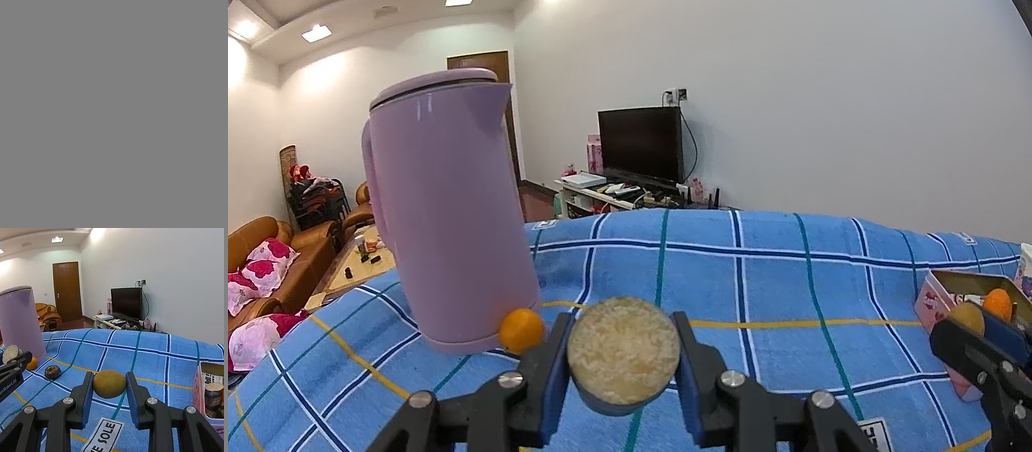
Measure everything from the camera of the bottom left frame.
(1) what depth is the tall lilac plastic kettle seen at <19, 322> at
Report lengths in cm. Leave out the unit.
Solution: 28.6
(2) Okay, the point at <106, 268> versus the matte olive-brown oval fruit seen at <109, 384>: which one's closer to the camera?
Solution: matte olive-brown oval fruit seen at <109, 384>
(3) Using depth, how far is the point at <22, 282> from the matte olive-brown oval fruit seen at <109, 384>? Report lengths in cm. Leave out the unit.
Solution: 458.4
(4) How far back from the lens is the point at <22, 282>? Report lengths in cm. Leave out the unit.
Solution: 318.6
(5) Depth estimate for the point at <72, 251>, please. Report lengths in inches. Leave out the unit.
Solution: 143.4
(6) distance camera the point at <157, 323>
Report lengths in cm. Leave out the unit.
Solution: 163.7
